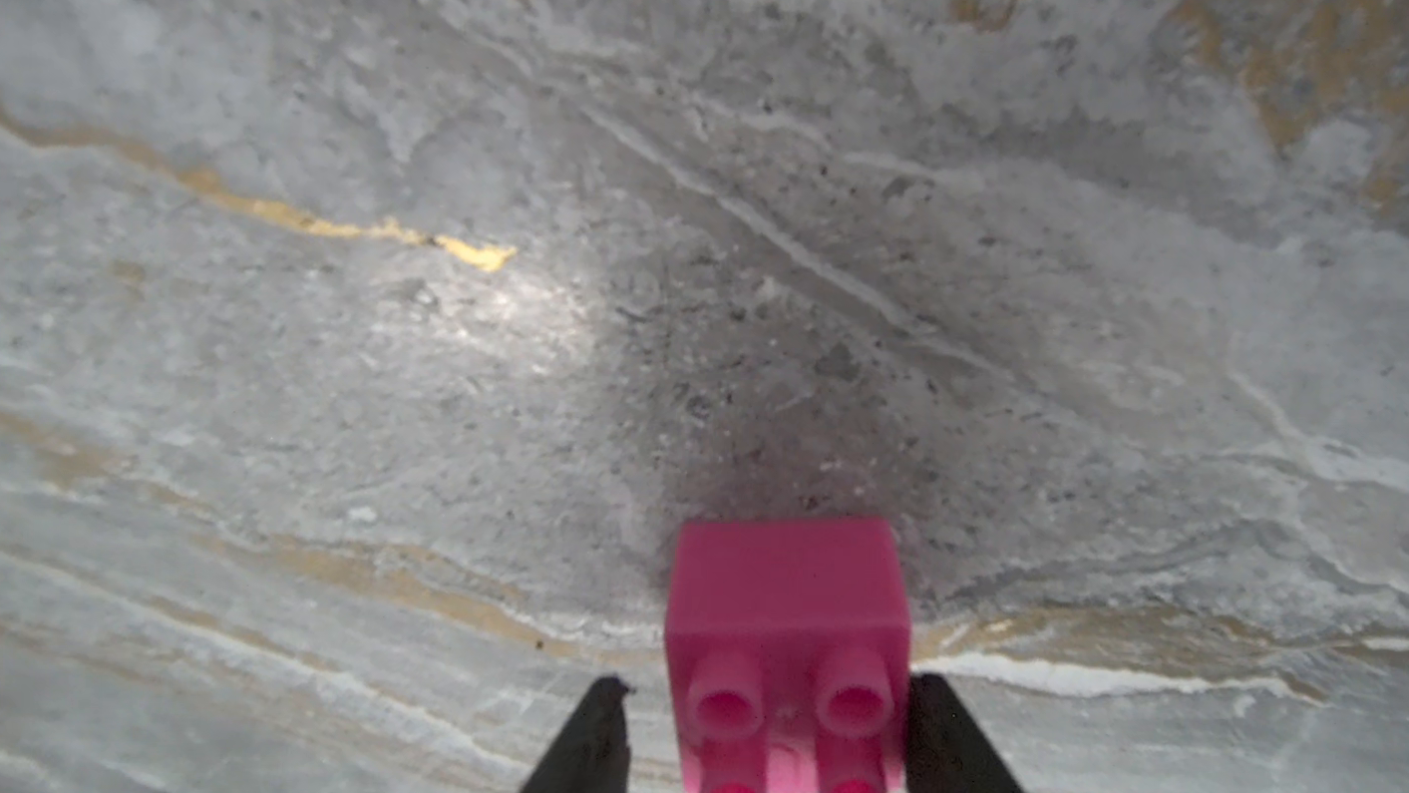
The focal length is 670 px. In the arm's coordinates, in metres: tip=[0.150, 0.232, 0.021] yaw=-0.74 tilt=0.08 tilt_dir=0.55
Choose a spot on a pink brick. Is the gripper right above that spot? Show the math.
Pink brick: pixel (784, 590)
Going straight down, the gripper lands at: (777, 718)
Gap right in the image ≈ 0.001 m
Gap up in the image ≈ 0.020 m
Image right, in the arm's axes = (cos(yaw), sin(yaw)) = (cos(-0.74), sin(-0.74)) = (0.738, -0.674)
Image up, in the arm's axes = (-sin(yaw), cos(yaw)) = (0.674, 0.738)
Move = gap right · image right + gap up · image up = 0.001 · (0.738, -0.674) + 0.020 · (0.674, 0.738) = (0.014, 0.014) m
New position = tip + move = (0.150, 0.232) + (0.014, 0.014) = (0.164, 0.246) m
Length of the move = √(0.014² + 0.014²) = 0.01980 m
Lined up (within 0.02 m)? 0.01980 < 0.02, so yes
